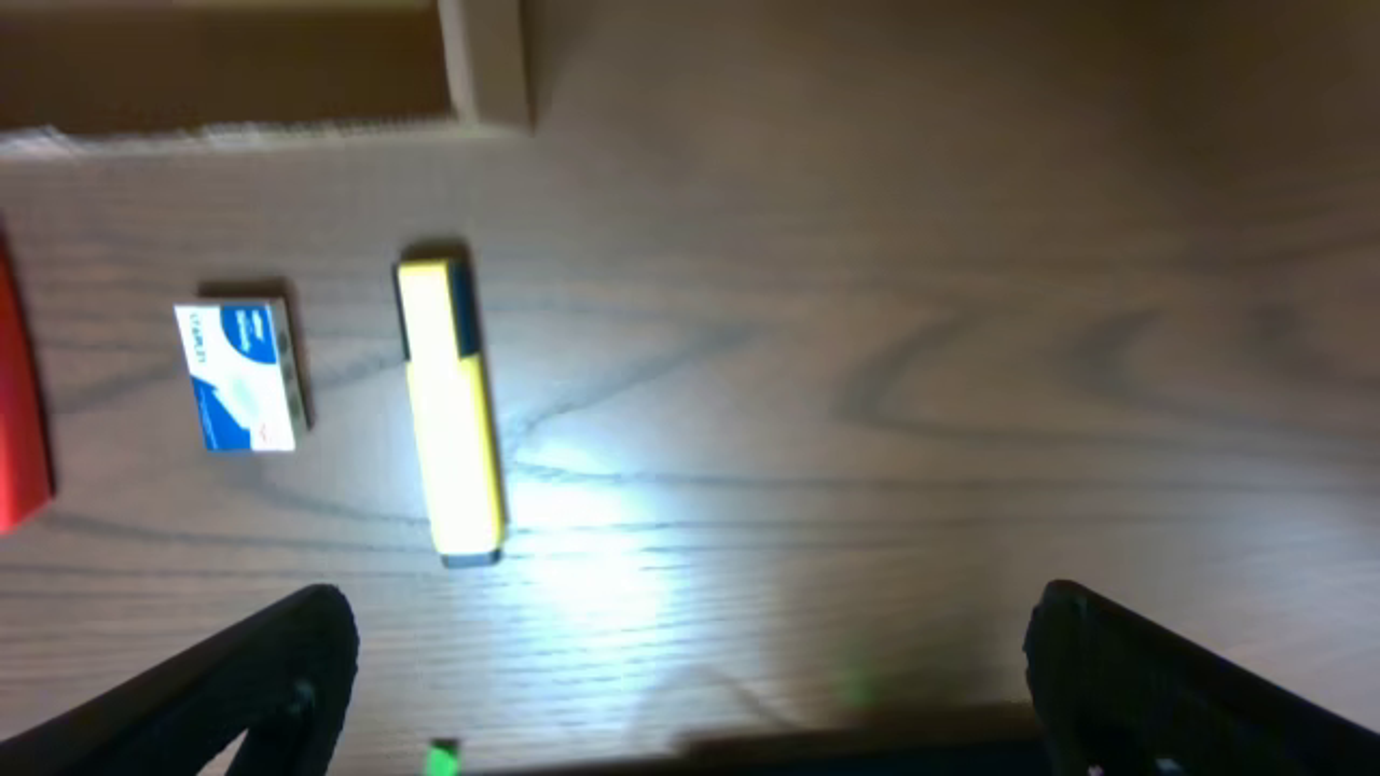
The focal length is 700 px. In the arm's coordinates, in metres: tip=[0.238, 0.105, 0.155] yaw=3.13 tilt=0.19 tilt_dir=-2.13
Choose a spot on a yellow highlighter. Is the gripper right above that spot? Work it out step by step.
Yellow highlighter: at (447, 380)
Where the gripper would land: (639, 359)
Error right in the image: about -0.067 m
Error up in the image: about -0.004 m
Image right, in the arm's axes = (cos(yaw), sin(yaw)) = (cos(3.13), sin(3.13)) = (-1.000, 0.012)
Image up, in the arm's axes = (-sin(yaw), cos(yaw)) = (-0.012, -1.000)
Move = error right * image right + error up * image up = -0.067 * (-1.000, 0.012) + (-0.004) * (-0.012, -1.000) = (0.067, 0.003) m
Goal = tip + move = (0.238, 0.105) + (0.067, 0.003) = (0.305, 0.108) m
Length of the move = sqrt(0.067^2 + 0.003^2) = 0.067 m
Lined up (within 0.02 m)? 0.067 >= 0.02, so no
